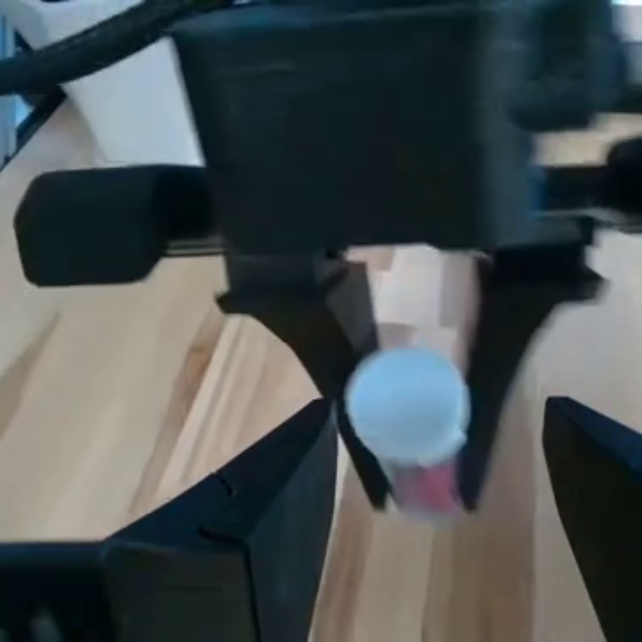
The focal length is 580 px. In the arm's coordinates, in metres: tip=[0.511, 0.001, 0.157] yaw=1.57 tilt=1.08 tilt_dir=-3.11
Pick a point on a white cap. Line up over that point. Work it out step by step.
White cap: at (405, 395)
Going straight down, the gripper lands at: (448, 456)
Gap right in the picture ≈ -0.009 m
Gap up in the picture ≈ 0.013 m
Picture right, in the arm's axes = (cos(yaw), sin(yaw)) = (cos(1.57), sin(1.57)) = (0.001, 1.000)
Picture up, in the arm's axes = (-sin(yaw), cos(yaw)) = (-1.000, 0.001)
Move = gap right × picture right + gap up × picture up = -0.009 × (0.001, 1.000) + 0.013 × (-1.000, 0.001) = (-0.013, -0.009) m
Goal = tip + move = (0.511, 0.001) + (-0.013, -0.009) = (0.498, -0.008) m
Length of the move = √((-0.013)² + (-0.009)²) = 0.016 m
Lined up to begin with (within 0.02 m)? 0.016 < 0.02, so yes
